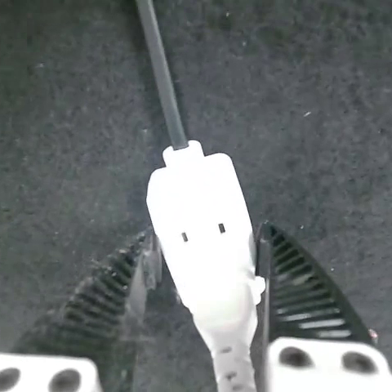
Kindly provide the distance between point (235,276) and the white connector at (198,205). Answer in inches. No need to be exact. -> around 1 inch
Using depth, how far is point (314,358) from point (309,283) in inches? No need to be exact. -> around 1 inch
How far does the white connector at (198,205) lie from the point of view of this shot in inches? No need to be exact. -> around 4 inches
